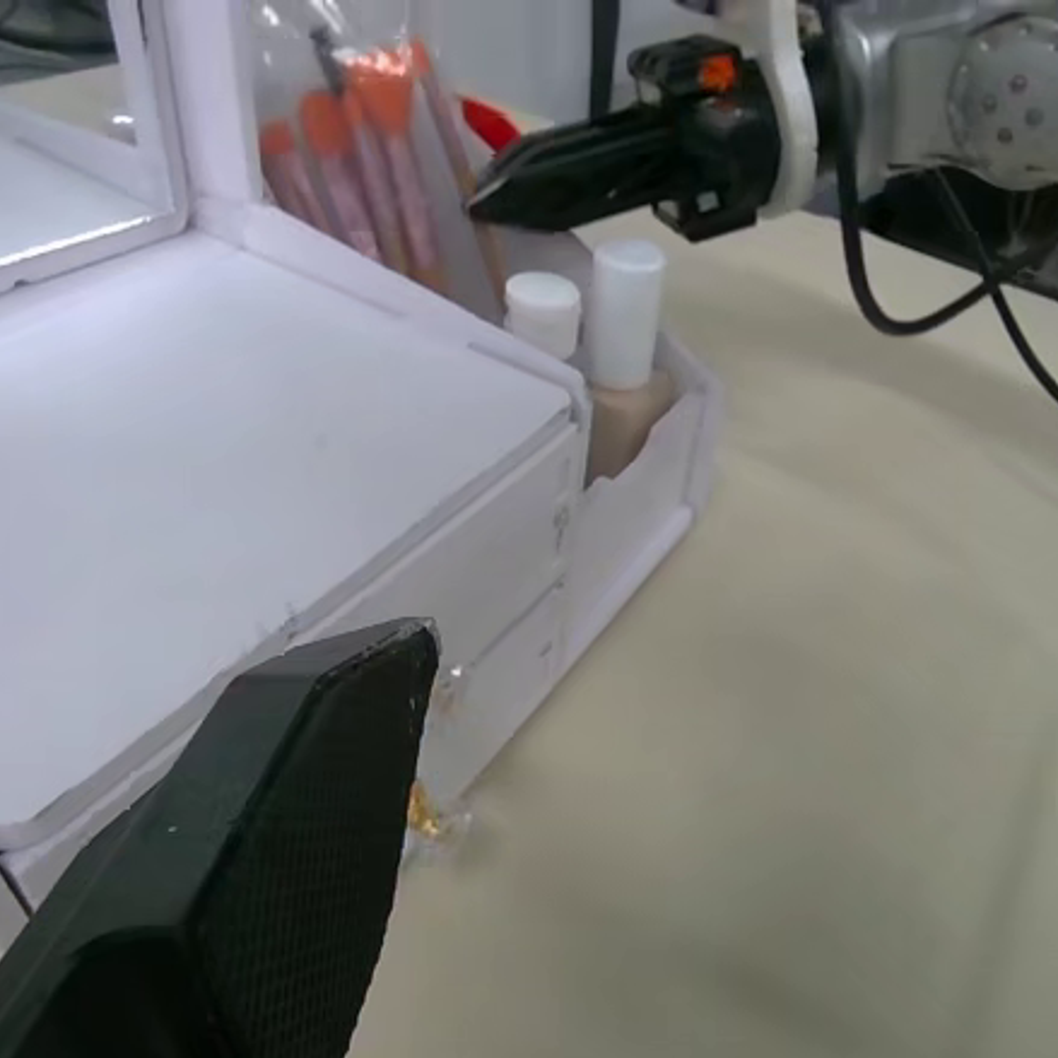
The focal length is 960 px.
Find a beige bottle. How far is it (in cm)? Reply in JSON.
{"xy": [635, 396], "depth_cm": 33.0}
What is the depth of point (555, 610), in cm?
28.2
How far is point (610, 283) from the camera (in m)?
0.307
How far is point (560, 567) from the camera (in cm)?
27.0
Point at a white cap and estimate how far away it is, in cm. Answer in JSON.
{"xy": [630, 266], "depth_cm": 30.5}
